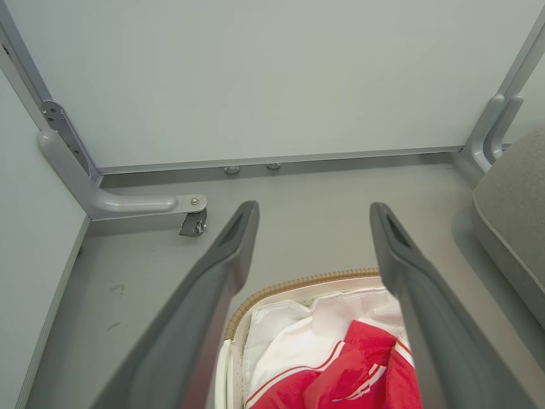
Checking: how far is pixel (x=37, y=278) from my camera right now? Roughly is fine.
16 inches
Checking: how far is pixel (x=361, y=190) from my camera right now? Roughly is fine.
28 inches
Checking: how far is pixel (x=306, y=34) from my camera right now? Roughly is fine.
19 inches
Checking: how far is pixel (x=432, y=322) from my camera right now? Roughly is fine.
2 inches
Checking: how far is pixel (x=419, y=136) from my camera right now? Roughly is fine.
26 inches
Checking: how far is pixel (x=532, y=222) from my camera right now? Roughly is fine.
15 inches
